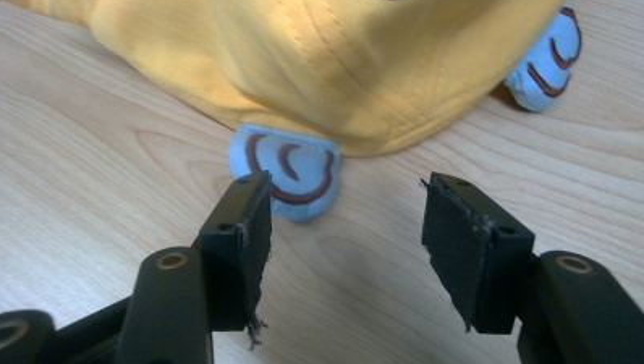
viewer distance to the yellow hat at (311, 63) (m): 0.107
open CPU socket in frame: No
